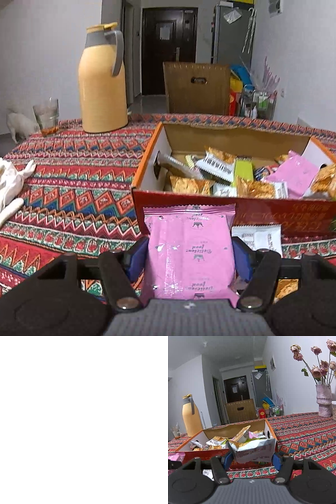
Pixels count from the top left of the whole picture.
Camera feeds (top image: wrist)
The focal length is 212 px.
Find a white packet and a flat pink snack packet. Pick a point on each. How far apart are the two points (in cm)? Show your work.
White packet: pixel (262, 241), depth ≈ 24.0 cm
Flat pink snack packet: pixel (191, 252), depth ≈ 12.9 cm
Gap across the image ≈ 8.9 cm
Depth gap = 24.0 - 12.9 = 11.1 cm
Straight-line distance = √(gap across the image² + depth gap²) = √(8.9² + 11.1²) = 14.2 cm
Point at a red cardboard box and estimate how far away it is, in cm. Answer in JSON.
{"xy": [279, 215], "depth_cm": 23.4}
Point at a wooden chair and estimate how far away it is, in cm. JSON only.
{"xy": [197, 85], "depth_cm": 110.2}
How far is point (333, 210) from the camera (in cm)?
22.7
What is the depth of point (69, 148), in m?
0.464
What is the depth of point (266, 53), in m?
2.011
